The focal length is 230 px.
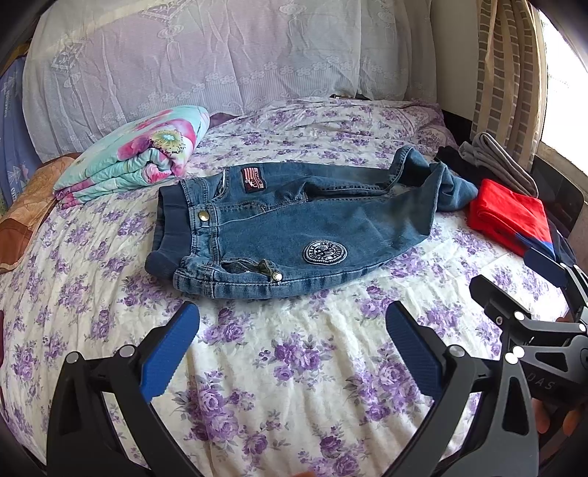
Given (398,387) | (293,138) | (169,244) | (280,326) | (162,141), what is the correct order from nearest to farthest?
(398,387) < (280,326) < (169,244) < (162,141) < (293,138)

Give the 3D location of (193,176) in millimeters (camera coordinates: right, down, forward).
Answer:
(-217, -142, 451)

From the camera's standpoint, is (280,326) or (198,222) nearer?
(280,326)

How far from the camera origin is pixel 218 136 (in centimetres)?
68.9

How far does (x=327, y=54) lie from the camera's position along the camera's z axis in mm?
601

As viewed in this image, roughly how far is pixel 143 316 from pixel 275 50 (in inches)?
33.75

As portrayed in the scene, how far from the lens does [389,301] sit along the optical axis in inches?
8.54

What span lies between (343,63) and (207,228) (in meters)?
0.777

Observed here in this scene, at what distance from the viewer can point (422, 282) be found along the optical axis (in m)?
0.233

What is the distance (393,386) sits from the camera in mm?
149

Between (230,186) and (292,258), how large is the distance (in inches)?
7.61

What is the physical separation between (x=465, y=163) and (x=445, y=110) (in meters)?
0.517

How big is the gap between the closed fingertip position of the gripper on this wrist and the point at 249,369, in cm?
9.2

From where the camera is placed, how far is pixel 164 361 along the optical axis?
70mm

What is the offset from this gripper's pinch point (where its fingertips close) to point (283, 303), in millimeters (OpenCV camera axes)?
(-9, 30, 95)

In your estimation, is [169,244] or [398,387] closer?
[398,387]

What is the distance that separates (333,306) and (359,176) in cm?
30.1

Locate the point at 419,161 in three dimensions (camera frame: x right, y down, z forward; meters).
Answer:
(0.269, -0.168, 0.402)

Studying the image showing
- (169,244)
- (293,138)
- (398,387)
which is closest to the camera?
(398,387)

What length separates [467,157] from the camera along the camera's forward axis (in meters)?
0.477

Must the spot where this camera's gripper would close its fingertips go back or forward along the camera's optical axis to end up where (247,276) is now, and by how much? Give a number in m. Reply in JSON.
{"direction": "forward", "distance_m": 0.070}

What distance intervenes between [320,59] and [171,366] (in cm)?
89.9

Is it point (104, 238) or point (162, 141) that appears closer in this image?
point (104, 238)

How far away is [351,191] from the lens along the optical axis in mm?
359

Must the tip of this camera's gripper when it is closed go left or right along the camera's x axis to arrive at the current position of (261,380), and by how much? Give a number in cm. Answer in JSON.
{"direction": "left", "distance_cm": 2.5}

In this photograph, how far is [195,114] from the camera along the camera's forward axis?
596 mm

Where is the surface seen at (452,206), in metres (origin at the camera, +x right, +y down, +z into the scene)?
(0.303, -0.065, 0.345)
